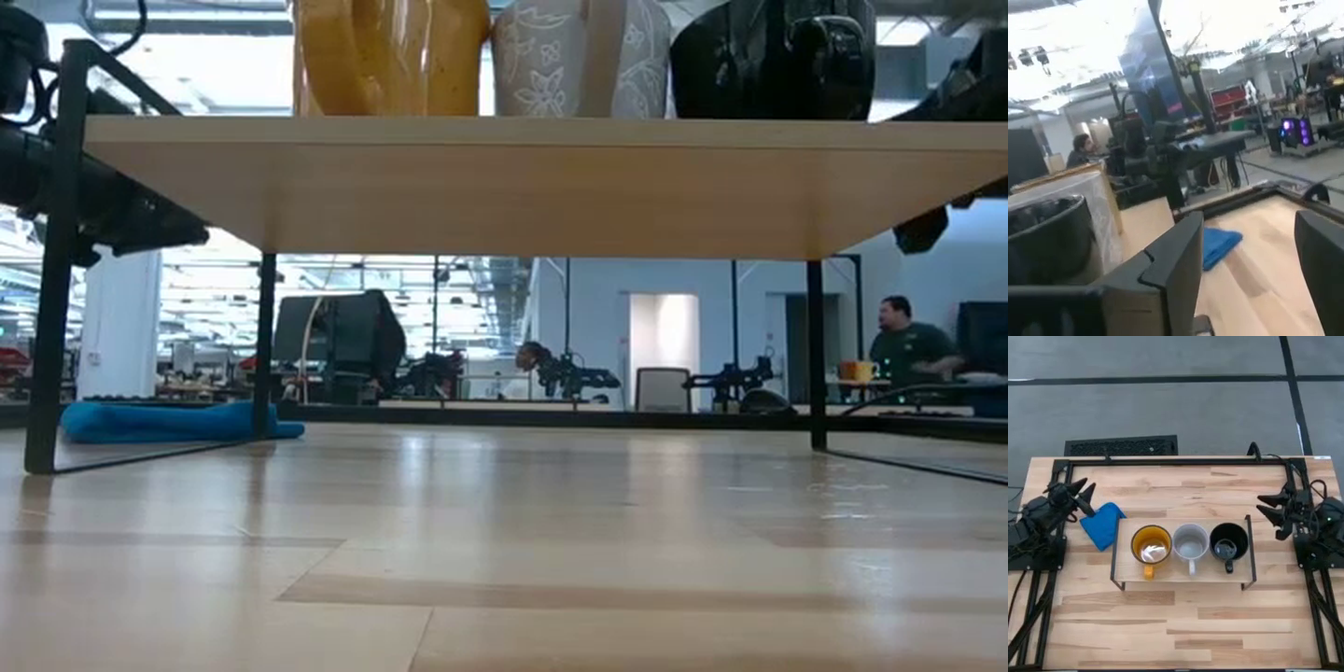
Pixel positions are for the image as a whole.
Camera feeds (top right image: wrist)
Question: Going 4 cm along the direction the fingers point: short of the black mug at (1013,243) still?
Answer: no

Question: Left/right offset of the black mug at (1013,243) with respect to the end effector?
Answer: 107 mm to the left, more or less.

